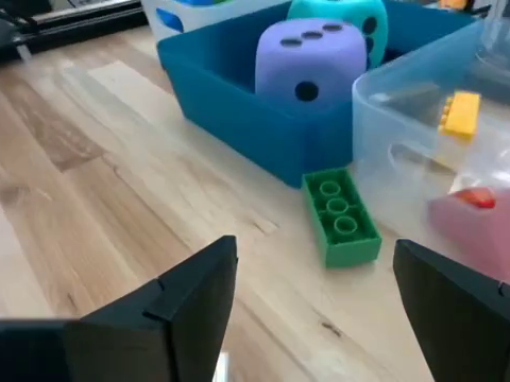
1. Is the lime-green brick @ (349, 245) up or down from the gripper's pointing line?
down
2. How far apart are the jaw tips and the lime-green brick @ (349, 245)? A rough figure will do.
88 millimeters
